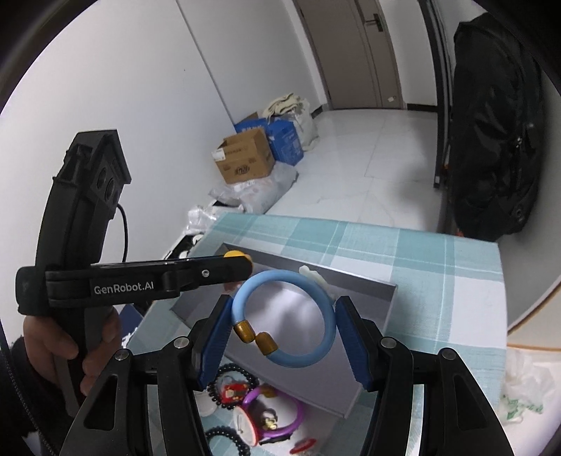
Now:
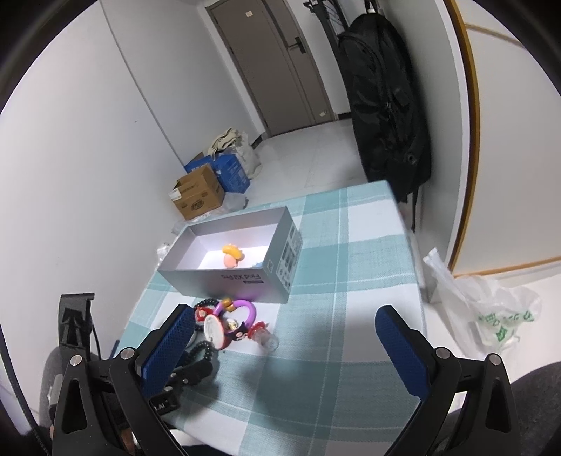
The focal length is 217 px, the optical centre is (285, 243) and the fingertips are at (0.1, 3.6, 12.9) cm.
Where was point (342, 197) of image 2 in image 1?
[448, 255]
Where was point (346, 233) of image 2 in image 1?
[448, 323]
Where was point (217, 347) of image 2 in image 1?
[247, 443]
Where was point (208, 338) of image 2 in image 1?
[237, 429]
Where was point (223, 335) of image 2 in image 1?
[256, 437]
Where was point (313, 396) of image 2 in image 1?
out of view
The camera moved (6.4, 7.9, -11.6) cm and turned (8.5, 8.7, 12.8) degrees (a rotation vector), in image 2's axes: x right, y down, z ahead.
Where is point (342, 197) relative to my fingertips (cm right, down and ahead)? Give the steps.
Match in image 1: (448, 255)
Lens distortion: too large to triangulate
Estimated depth ≈ 33.4 cm
Right of the camera ≈ 9.1 cm
Down from the camera ≈ -7.4 cm
Offset = (right, down, depth) - fingertips = (9.1, -7.4, 33.4) - (0.1, 3.6, 12.9) = (9.0, -11.0, 20.5) cm
Would the fingertips close on that exact spot? no
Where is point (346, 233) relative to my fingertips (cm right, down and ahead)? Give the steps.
Match in image 1: (448, 323)
Lens distortion: too large to triangulate
Estimated depth ≈ 27.4 cm
Right of the camera ≈ 7.9 cm
Down from the camera ≈ -1.2 cm
Offset = (right, down, depth) - fingertips = (7.9, -1.2, 27.4) - (0.1, 3.6, 12.9) = (7.8, -4.8, 14.5) cm
Would the fingertips close on that exact spot? no
